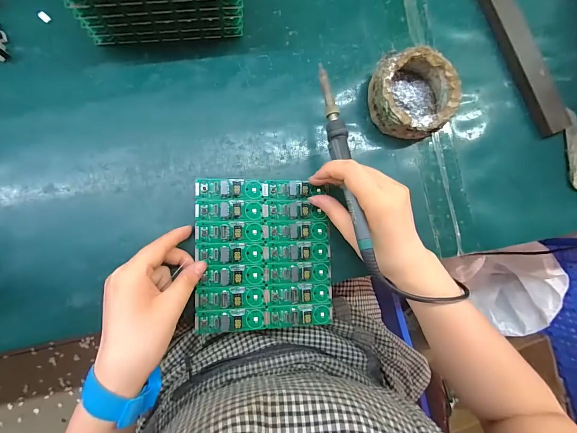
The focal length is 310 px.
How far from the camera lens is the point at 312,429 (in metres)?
0.210

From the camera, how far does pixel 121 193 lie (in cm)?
30.6

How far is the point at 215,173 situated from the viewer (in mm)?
321

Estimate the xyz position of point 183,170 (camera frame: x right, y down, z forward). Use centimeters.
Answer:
(-10.9, -4.7, 31.7)

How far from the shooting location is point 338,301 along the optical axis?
414 millimetres

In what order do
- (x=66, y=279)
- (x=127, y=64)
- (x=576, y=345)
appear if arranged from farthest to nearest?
(x=576, y=345) > (x=127, y=64) > (x=66, y=279)

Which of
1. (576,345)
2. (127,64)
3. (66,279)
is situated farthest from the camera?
(576,345)

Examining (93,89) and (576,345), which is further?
(576,345)

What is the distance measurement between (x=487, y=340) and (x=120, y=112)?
42.8 cm

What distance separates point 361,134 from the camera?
0.340 metres

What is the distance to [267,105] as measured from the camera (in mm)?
331

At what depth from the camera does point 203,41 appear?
33.0cm

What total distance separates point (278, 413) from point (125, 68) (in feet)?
1.149

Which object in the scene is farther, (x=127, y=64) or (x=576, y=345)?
(x=576, y=345)

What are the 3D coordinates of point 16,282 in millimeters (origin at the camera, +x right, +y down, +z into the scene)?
(-257, 62, 290)

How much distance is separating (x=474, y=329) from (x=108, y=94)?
43.2cm

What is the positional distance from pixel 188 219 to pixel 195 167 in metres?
0.054

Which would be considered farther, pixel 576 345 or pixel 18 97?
pixel 576 345

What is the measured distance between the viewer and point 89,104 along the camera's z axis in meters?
0.307

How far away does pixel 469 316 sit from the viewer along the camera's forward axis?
0.976 ft

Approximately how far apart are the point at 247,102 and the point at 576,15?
419 millimetres

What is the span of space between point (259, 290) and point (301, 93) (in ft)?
0.706

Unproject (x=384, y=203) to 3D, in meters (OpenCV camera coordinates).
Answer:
(0.081, -0.011, 0.258)
